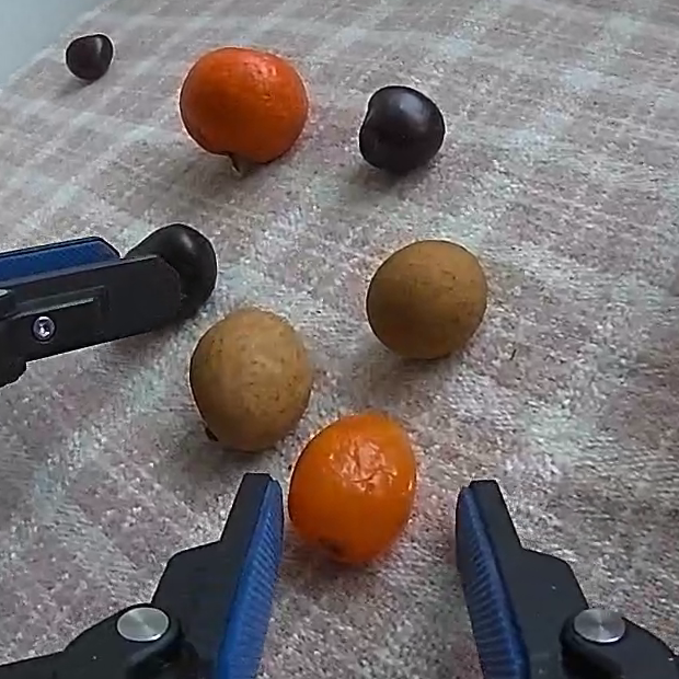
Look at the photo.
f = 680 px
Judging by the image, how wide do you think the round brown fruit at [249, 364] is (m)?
0.026 m.
